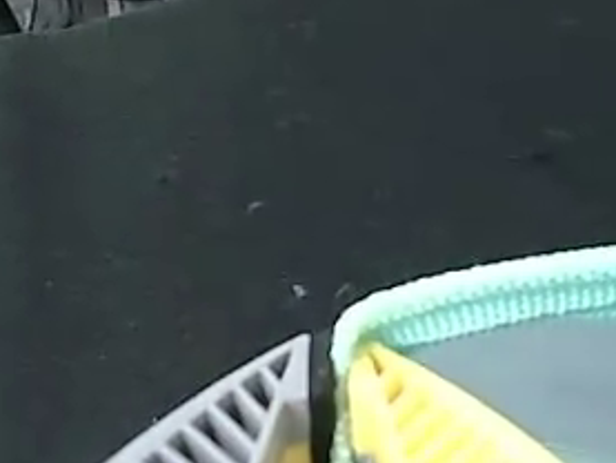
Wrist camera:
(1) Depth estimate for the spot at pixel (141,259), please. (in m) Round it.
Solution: 0.34 metres
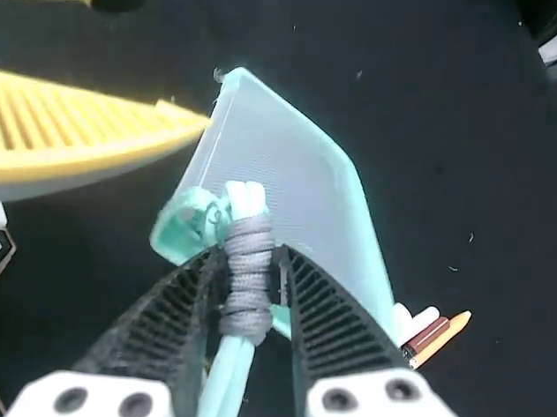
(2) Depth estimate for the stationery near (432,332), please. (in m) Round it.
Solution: 0.36 metres
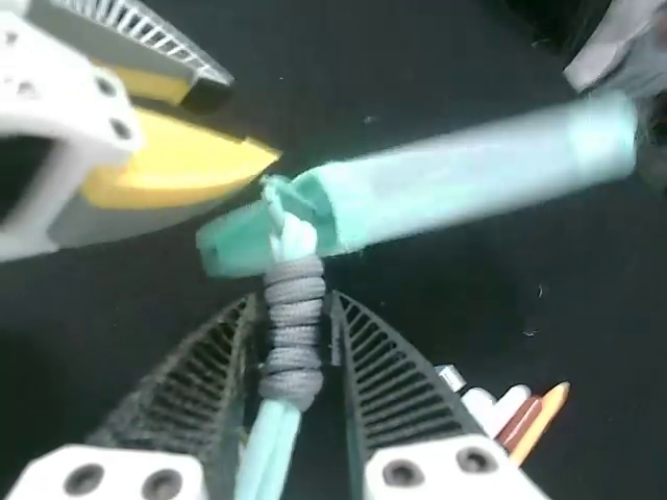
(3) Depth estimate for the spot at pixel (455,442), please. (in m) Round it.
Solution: 0.08 metres
